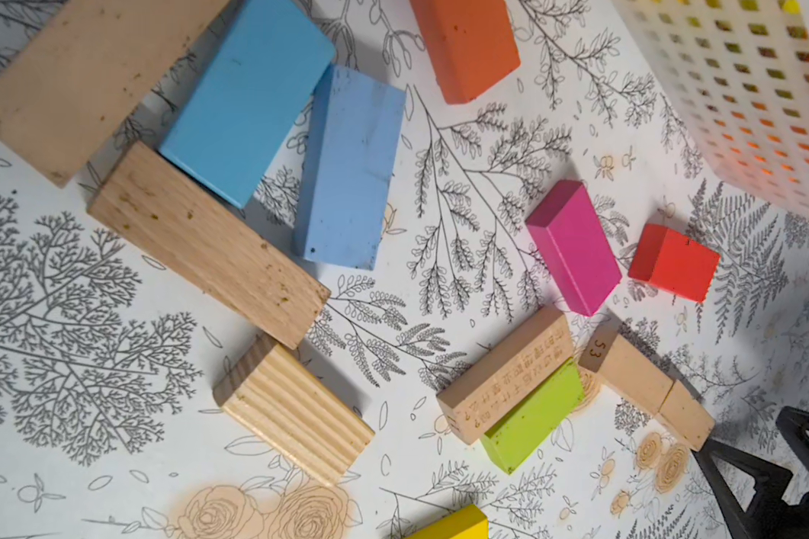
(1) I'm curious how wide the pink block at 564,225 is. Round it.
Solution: approx. 3 cm
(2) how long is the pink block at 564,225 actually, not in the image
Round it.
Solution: approx. 6 cm
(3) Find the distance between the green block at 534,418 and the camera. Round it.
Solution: approx. 26 cm
